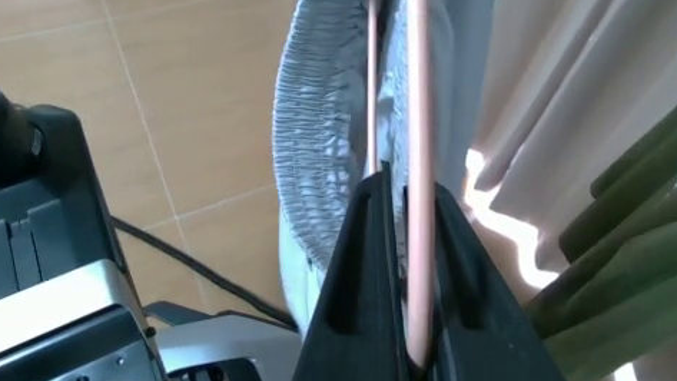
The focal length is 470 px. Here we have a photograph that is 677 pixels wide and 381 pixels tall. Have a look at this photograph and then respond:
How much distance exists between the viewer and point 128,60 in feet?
4.658

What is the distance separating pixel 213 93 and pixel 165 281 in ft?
1.855

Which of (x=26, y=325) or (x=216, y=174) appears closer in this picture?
(x=26, y=325)

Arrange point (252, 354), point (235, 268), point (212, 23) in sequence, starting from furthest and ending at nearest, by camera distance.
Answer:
point (212, 23)
point (235, 268)
point (252, 354)

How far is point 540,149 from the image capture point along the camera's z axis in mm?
967

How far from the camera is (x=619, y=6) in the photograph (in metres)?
0.683

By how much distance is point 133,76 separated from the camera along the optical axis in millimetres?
1389

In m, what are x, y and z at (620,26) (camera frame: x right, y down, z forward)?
(0.429, -0.250, 0.688)

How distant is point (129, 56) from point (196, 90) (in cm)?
24.8

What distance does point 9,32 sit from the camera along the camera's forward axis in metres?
1.453

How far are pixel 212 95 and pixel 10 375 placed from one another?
3.470 feet

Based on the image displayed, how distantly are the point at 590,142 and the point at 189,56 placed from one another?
3.716 feet

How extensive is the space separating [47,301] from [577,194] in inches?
37.12

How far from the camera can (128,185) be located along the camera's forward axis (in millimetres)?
1205

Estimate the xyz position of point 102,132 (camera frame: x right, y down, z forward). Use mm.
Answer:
(-631, -154, 1286)

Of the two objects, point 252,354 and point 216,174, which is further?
point 216,174

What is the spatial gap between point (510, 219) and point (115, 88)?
114.7 cm

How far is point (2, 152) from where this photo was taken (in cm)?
44.5

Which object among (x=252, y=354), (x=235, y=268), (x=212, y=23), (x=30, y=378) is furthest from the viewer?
(x=212, y=23)

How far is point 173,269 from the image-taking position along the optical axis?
1.092m

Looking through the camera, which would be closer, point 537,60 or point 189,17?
point 537,60

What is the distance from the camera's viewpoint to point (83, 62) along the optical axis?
140.8 cm

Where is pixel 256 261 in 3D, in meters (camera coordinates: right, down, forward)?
(-0.192, 0.168, 1.108)
